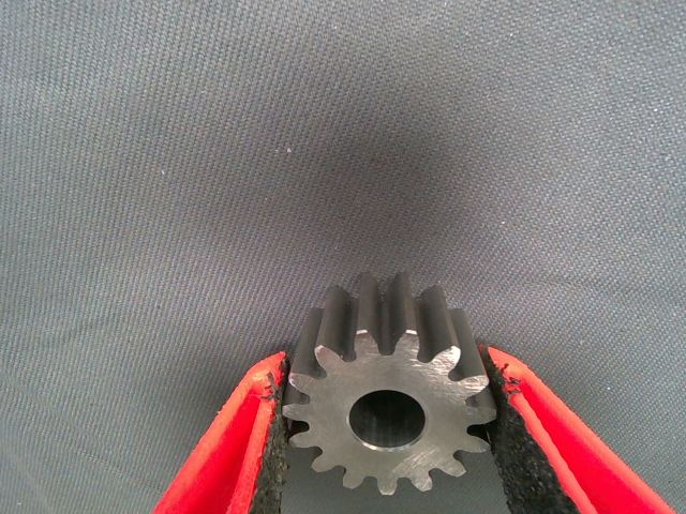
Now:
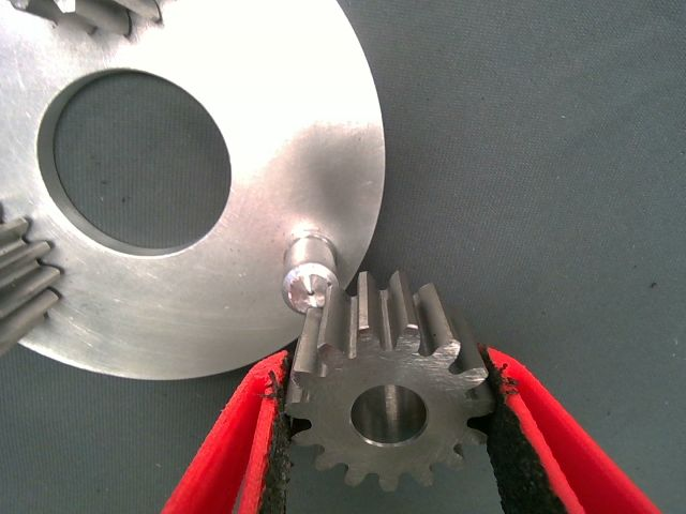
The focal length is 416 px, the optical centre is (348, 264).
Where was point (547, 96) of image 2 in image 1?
out of view
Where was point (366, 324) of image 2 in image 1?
moved
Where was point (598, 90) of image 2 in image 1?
out of view
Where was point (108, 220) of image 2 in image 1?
out of view
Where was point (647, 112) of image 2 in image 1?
out of view
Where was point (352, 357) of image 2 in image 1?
moved
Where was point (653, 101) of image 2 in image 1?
out of view
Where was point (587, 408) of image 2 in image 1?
out of view
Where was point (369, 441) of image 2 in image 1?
moved
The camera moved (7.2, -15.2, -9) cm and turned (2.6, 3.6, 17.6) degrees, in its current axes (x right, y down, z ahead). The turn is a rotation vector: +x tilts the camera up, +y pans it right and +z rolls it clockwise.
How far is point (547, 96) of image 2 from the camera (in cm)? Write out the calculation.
Match in image 1: out of view, so can't triangulate
Depth by eye ~ 12.4 cm
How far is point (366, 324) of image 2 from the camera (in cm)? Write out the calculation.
Match in image 1: it moved, so can't triangulate
Depth by eye ~ 7.5 cm
